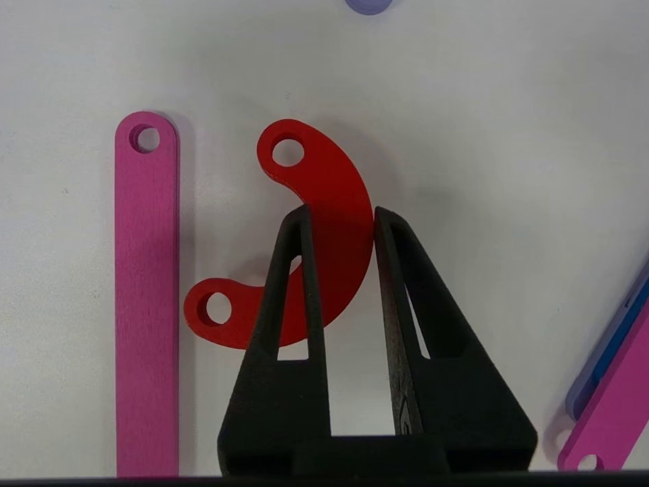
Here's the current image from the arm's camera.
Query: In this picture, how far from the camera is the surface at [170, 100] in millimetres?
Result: 137
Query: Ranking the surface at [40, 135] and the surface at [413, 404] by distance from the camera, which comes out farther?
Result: surface at [40, 135]
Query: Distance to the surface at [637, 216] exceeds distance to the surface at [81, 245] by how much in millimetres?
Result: 21
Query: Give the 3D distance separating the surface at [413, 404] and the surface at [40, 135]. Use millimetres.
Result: 134
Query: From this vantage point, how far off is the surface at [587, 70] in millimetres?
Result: 153
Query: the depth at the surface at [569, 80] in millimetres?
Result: 152
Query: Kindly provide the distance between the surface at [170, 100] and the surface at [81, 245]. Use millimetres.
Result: 54
